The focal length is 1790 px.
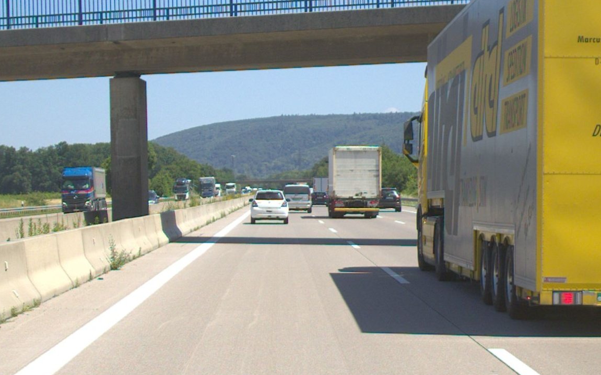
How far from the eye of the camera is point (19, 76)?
57.4m

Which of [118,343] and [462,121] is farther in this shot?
[462,121]

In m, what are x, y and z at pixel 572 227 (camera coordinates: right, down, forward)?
(2.57, 0.37, 16.95)

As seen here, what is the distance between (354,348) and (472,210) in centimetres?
974

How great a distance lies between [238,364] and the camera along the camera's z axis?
15343mm

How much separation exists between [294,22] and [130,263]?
17764 millimetres

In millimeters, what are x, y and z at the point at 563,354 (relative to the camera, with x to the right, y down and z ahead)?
(2386, 1511, 16221)

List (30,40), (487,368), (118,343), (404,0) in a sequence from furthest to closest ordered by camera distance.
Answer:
(30,40) → (404,0) → (118,343) → (487,368)

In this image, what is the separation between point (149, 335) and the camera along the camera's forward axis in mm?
18055

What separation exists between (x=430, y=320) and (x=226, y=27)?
3089 centimetres

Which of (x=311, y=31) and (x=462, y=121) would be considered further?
(x=311, y=31)

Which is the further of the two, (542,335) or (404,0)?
(404,0)

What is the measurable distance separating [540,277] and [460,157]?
9.58m

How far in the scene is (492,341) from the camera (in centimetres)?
1765

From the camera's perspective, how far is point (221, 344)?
17326 millimetres

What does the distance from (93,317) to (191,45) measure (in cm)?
3242

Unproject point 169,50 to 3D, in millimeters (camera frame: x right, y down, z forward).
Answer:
(-3847, -4003, 52654)

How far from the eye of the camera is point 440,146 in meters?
32.4

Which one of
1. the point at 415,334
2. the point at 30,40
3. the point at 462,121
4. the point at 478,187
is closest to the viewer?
the point at 415,334

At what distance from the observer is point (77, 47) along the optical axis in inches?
2102

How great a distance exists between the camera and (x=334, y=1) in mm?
49612

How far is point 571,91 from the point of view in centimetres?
1696

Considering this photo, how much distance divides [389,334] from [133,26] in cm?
3413
